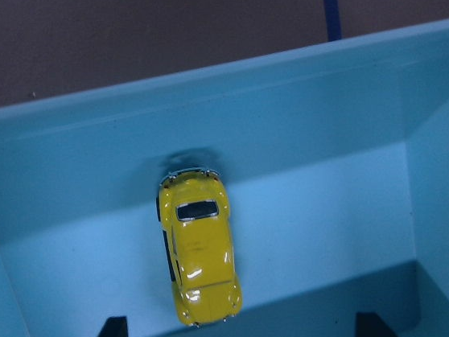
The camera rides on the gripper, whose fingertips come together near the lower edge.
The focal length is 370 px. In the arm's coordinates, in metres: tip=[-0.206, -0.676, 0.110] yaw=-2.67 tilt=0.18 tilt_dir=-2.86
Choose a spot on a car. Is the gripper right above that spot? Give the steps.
Car: pixel (192, 204)
Going straight down, the gripper lands at: (211, 267)
Gap right in the image ≈ -0.011 m
Gap up in the image ≈ 0.039 m
Image right, in the arm's axes = (cos(yaw), sin(yaw)) = (cos(-2.67), sin(-2.67)) = (-0.891, -0.454)
Image up, in the arm's axes = (-sin(yaw), cos(yaw)) = (0.454, -0.891)
Move = gap right × image right + gap up × image up = -0.011 × (-0.891, -0.454) + 0.039 × (0.454, -0.891) = (0.028, -0.030) m
Target = tip + move = (-0.206, -0.676) + (0.028, -0.030) = (-0.178, -0.706) m
Distance to move = √(0.028² + (-0.030)²) = 0.041 m
Lined up (within 0.02 m)? 0.041 ≥ 0.02, so no
